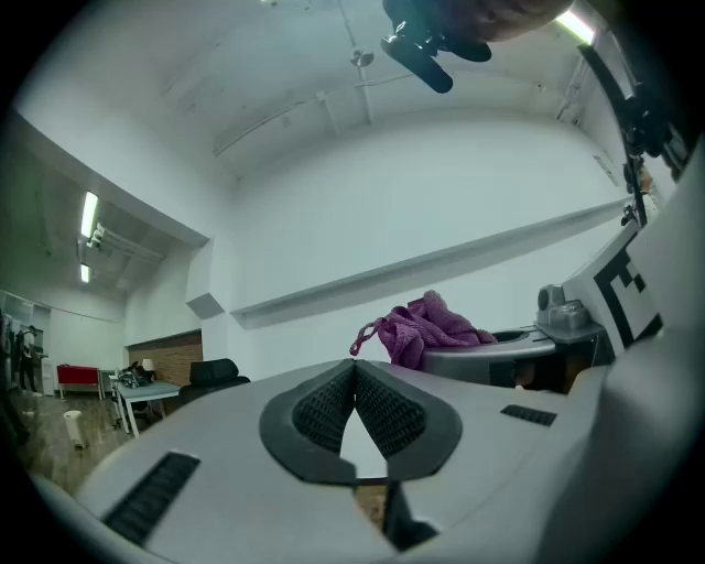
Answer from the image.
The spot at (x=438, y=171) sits 102.1 cm from the camera.
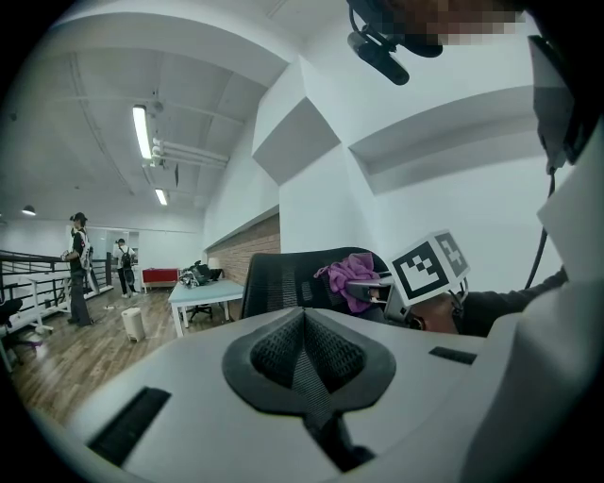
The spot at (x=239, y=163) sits 155.1 cm from the camera.
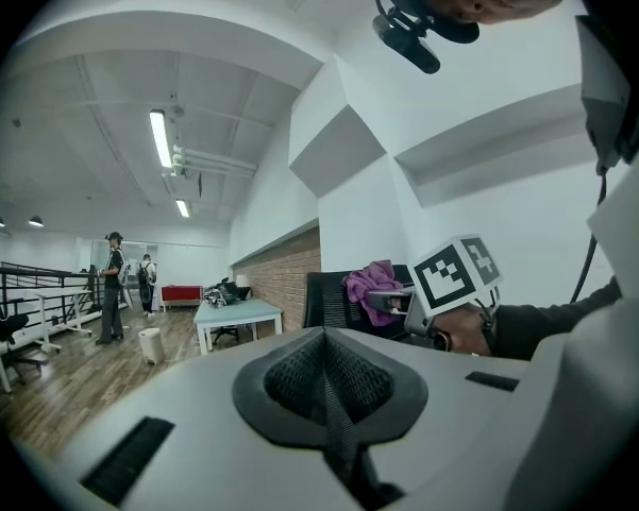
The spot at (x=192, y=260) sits 393.9 cm from the camera.
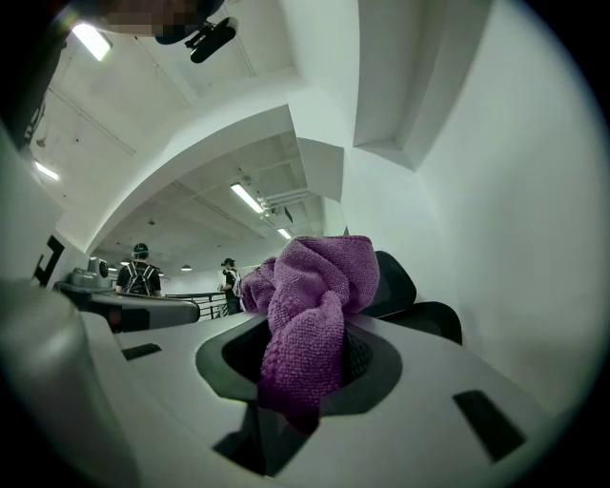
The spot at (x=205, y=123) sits 87.5 cm from the camera.
